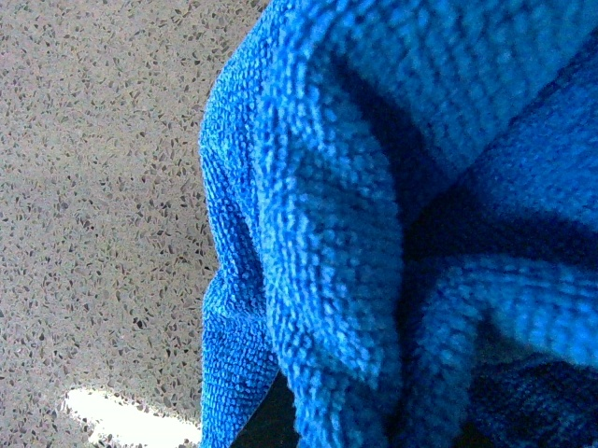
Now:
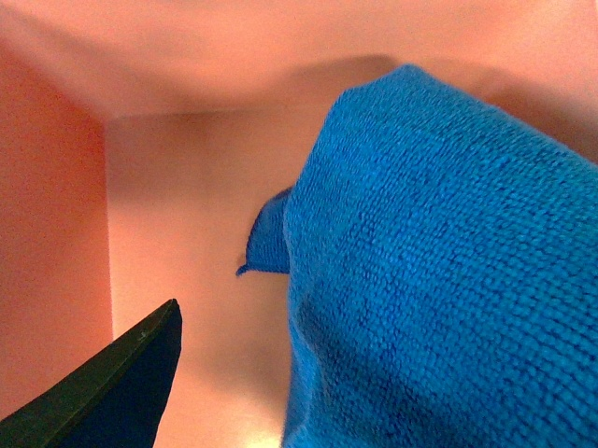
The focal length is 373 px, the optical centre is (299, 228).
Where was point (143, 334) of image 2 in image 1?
on the gripper
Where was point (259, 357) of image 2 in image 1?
out of view
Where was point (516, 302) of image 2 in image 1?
moved
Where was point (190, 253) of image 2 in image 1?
out of view
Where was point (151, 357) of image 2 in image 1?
on the gripper
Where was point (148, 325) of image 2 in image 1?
on the gripper
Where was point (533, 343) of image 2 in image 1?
on the gripper
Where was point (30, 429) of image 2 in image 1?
on the gripper
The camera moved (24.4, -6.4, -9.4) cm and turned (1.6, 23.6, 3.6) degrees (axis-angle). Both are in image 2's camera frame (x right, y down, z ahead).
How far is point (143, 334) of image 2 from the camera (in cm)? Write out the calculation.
Match in image 1: it moves with the camera, so can't triangulate
Estimated depth ≈ 8.3 cm
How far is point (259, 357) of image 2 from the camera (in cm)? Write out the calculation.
Match in image 1: out of view, so can't triangulate
Estimated depth ≈ 21.8 cm
